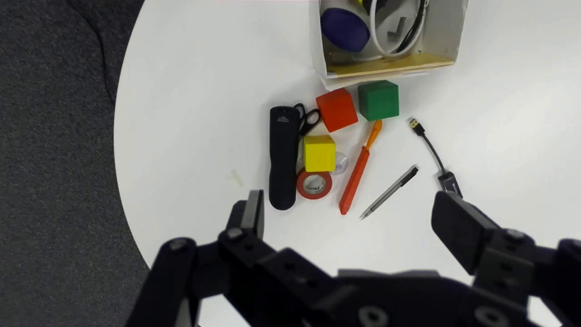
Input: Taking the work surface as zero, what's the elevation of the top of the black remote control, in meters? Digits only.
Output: 0.031
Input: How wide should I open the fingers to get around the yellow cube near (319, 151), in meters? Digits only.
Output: 0.052
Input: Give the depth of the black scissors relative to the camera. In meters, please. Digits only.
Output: 0.535
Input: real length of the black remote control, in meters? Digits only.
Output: 0.190
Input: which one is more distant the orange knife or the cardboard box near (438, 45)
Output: orange knife
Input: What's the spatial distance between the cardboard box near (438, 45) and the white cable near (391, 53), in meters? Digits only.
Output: 0.072
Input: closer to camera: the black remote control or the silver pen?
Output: black remote control
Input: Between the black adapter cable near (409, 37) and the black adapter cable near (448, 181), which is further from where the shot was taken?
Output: black adapter cable near (448, 181)
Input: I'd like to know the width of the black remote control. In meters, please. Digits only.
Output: 0.047
